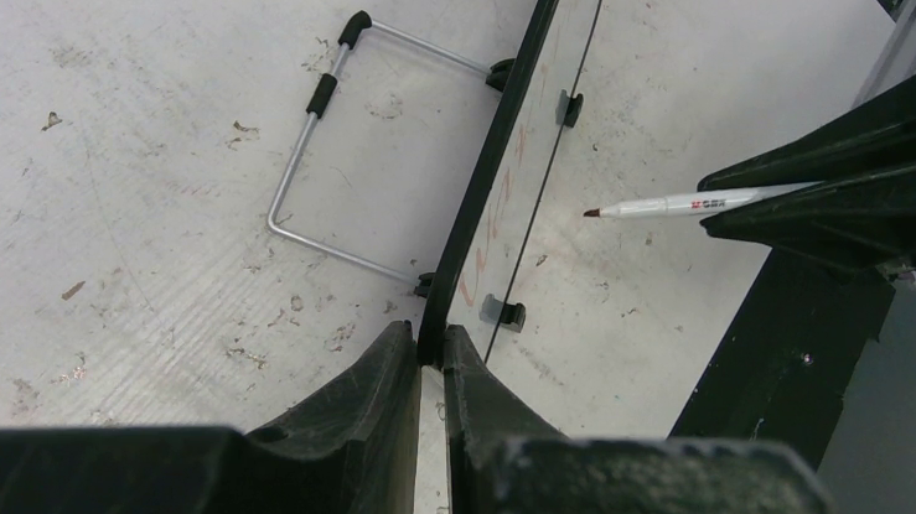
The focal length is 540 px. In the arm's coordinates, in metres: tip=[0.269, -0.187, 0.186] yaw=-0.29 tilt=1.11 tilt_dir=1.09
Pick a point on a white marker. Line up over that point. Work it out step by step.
White marker: pixel (707, 202)
Going straight down, the gripper lands at: (333, 356)
Error right in the image ~ 0.136 m
Error up in the image ~ 0.065 m
Image right, in the arm's axes = (cos(yaw), sin(yaw)) = (cos(-0.29), sin(-0.29)) = (0.958, -0.286)
Image up, in the arm's axes = (-sin(yaw), cos(yaw)) = (0.286, 0.958)
Move = error right * image right + error up * image up = 0.136 * (0.958, -0.286) + 0.065 * (0.286, 0.958) = (0.149, 0.023) m
Target = tip + move = (0.269, -0.187) + (0.149, 0.023) = (0.418, -0.164) m
Length of the move = sqrt(0.149**2 + 0.023**2) = 0.151 m
Lined up already (within 0.02 m)? 0.151 >= 0.02, so no
